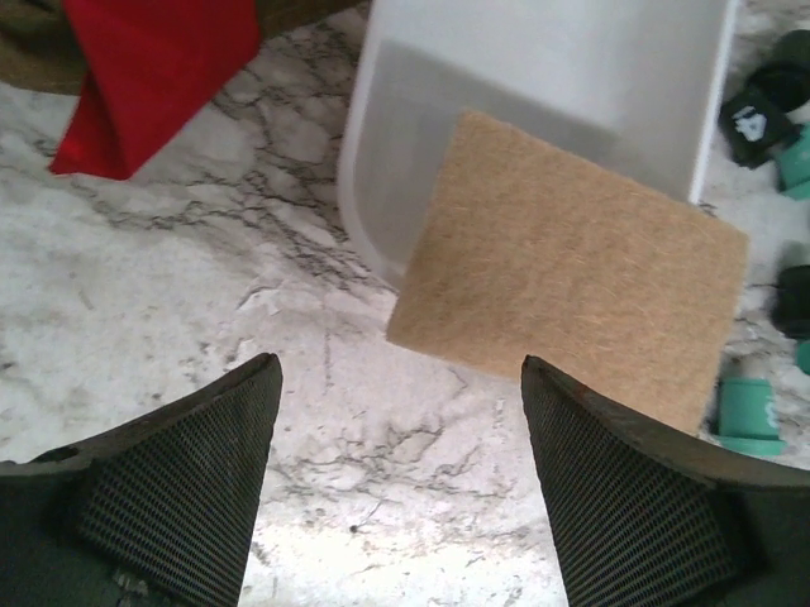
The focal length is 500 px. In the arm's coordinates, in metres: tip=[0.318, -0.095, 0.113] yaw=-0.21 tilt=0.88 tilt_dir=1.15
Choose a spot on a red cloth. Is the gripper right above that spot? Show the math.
Red cloth: pixel (161, 56)
Where the gripper would land: (340, 336)
Error right in the picture ≈ -0.076 m
Error up in the picture ≈ 0.116 m
Picture right, in the arm's axes = (cos(yaw), sin(yaw)) = (cos(-0.21), sin(-0.21)) = (0.978, -0.208)
Picture up, in the arm's axes = (-sin(yaw), cos(yaw)) = (0.208, 0.978)
Move = error right × picture right + error up × picture up = -0.076 × (0.978, -0.208) + 0.116 × (0.208, 0.978) = (-0.050, 0.129) m
New position = tip + move = (0.318, -0.095) + (-0.050, 0.129) = (0.268, 0.034) m
Length of the move = √((-0.050)² + 0.129²) = 0.138 m
Lined up (within 0.02 m)? 0.138 ≥ 0.02, so no
